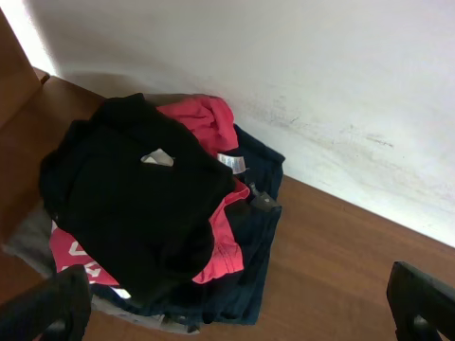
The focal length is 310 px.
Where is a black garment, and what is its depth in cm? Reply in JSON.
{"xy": [134, 206], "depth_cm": 31.0}
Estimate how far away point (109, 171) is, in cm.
31.1
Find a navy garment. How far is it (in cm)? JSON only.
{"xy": [225, 299], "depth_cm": 37.4}
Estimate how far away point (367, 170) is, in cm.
45.6
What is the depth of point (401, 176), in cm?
44.2
